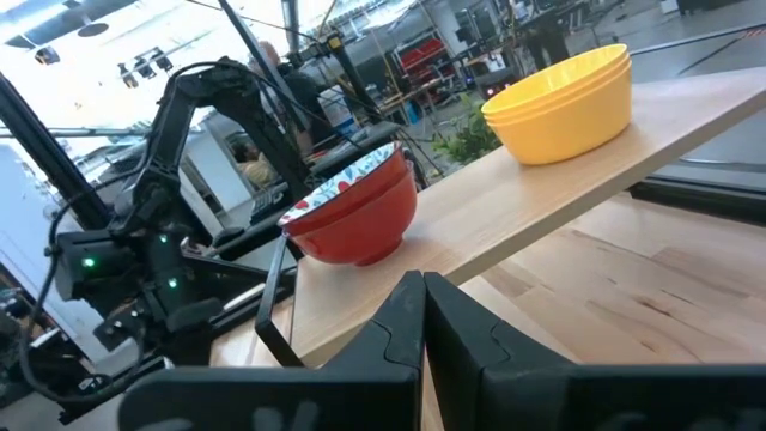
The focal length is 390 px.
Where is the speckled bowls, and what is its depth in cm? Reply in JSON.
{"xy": [353, 216], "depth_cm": 26.7}
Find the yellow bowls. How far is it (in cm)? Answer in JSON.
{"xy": [563, 107], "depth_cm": 28.3}
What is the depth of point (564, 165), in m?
0.307
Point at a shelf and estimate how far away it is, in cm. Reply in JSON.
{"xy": [575, 205], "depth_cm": 25.3}
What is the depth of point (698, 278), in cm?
33.6
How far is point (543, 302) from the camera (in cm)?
40.2
